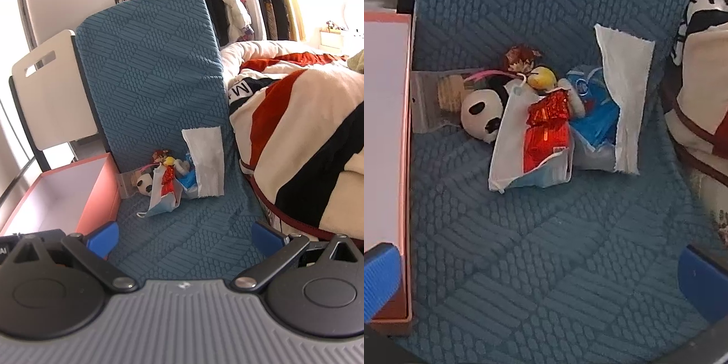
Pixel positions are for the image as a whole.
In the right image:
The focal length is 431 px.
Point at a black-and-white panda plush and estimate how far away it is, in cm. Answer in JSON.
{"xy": [483, 118], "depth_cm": 50.9}
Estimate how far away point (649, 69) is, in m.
0.608
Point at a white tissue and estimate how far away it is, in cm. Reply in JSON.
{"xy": [625, 98], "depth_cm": 53.2}
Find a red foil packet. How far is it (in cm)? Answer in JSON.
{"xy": [549, 132], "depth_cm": 49.7}
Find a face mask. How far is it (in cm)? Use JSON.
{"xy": [511, 156], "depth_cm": 50.9}
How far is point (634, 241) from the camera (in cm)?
47.9
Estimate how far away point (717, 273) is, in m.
0.112
